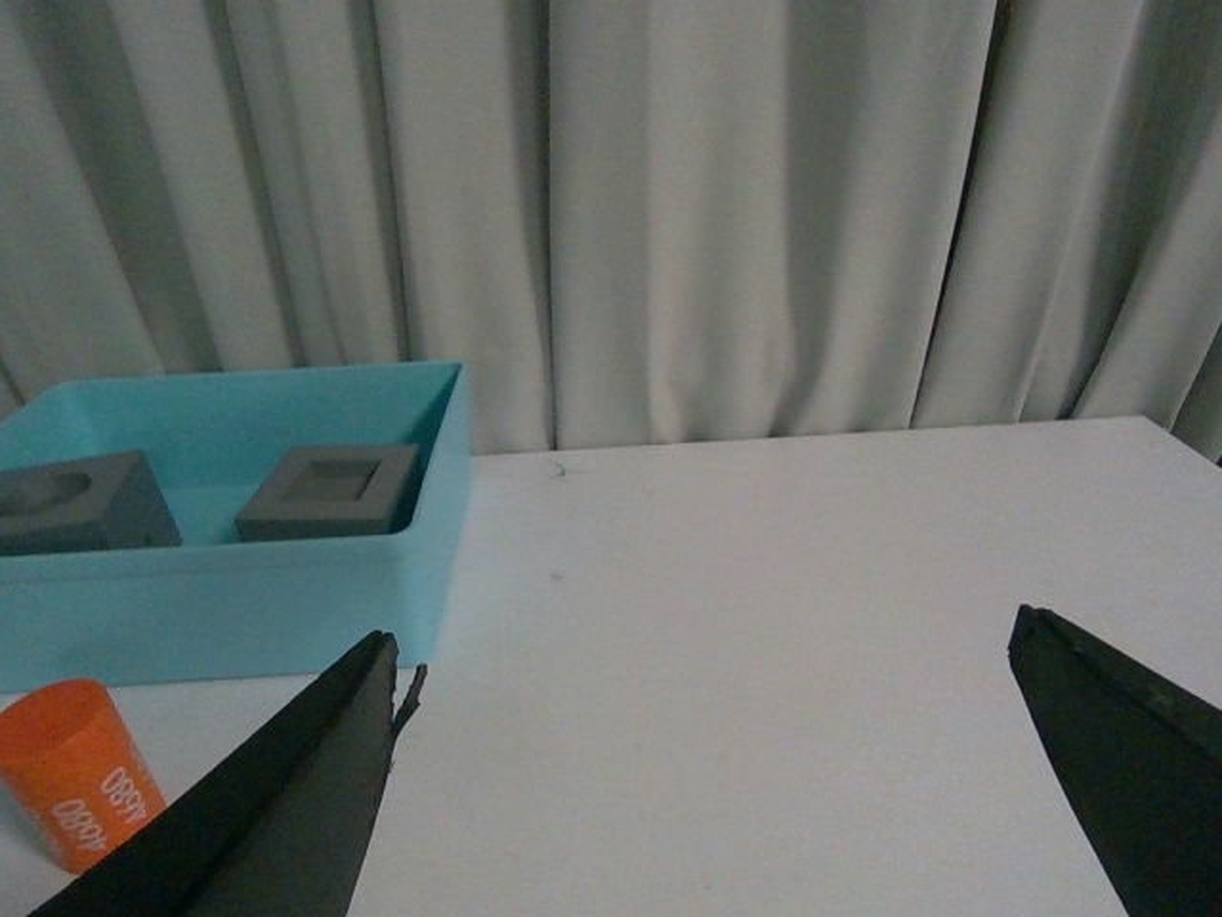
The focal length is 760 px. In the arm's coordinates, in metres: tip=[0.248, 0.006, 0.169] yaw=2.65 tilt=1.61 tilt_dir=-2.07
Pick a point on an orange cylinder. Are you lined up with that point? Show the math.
Orange cylinder: at (73, 768)
Going straight down, the gripper lands: below the image
Error right in the image ≈ -0.244 m
Error up in the image ≈ 0.146 m
Image right, in the arm's axes = (cos(yaw), sin(yaw)) = (cos(2.65), sin(2.65)) = (-0.882, 0.472)
Image up, in the arm's axes = (-sin(yaw), cos(yaw)) = (-0.472, -0.882)
Move = error right · image right + error up · image up = -0.244 · (-0.882, 0.472) + 0.146 · (-0.472, -0.882) = (0.146, -0.244) m
Goal = tip + move = (0.248, 0.006) + (0.146, -0.244) = (0.394, -0.238) m
Length of the move = √(0.146² + (-0.244)²) = 0.284 m
Lined up (within 0.02 m)? 0.284 ≥ 0.02, so no
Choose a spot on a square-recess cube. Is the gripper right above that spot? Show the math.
Square-recess cube: at (325, 491)
Going straight down, the gripper lands: below the image
Error right in the image ≈ -0.195 m
Error up in the image ≈ 0.338 m
Image right, in the arm's axes = (cos(yaw), sin(yaw)) = (cos(2.65), sin(2.65)) = (-0.882, 0.472)
Image up, in the arm's axes = (-sin(yaw), cos(yaw)) = (-0.472, -0.882)
Move = error right · image right + error up · image up = -0.195 · (-0.882, 0.472) + 0.338 · (-0.472, -0.882) = (0.012, -0.390) m
Goal = tip + move = (0.248, 0.006) + (0.012, -0.390) = (0.260, -0.384) m
Length of the move = √(0.012² + (-0.390)²) = 0.390 m
Lined up (within 0.02 m)? 0.390 ≥ 0.02, so no
